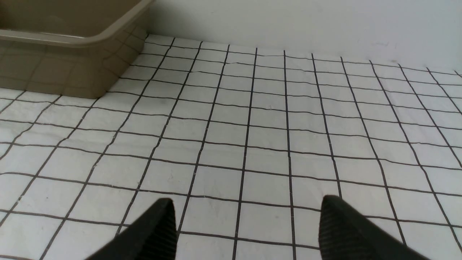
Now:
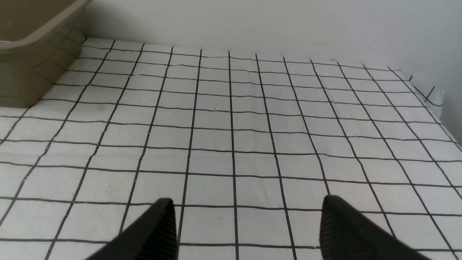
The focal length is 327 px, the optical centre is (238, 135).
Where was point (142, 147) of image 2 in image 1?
[201, 142]
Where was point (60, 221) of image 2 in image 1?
[126, 207]
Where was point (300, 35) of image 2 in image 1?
[360, 35]
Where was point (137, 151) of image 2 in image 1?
[196, 145]
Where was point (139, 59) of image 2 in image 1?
[197, 56]
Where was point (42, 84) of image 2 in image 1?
[110, 77]
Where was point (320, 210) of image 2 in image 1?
[381, 217]
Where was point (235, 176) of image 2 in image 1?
[291, 176]
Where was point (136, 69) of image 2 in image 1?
[195, 66]
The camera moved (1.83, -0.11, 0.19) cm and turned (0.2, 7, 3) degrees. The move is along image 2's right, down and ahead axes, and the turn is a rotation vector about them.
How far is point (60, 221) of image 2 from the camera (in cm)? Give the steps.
Same point in image 1: (126, 207)
Lens distortion: small
Corrected for the turn = (126, 207) rotated by (-0.2, -7, -3) degrees = (83, 219)
Shift in x = 83 - 60 = 23 px
Pixels from centre = 83 - 238 = -155 px
Depth = (focal length × move right - pixels from centre × move ahead) / shift = (327 × 1.83 - (-155) × 0.19) / 23 = (598.41 - (-29.45)) / 23 = 627.86 / 23 = 27.3 cm
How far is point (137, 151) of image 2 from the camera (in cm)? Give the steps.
Same point in image 1: (196, 145)
Lens distortion: small
Corrected for the turn = (196, 145) rotated by (-0.2, -7, -3) degrees = (155, 150)
Shift in x = 155 - 137 = 18 px
Pixels from centre = 155 - 238 = -83 px
Depth = (focal length × move right - pixels from centre × move ahead) / shift = (327 × 1.83 - (-83) × 0.19) / 18 = (598.41 - (-15.77)) / 18 = 614.18 / 18 = 34.1 cm
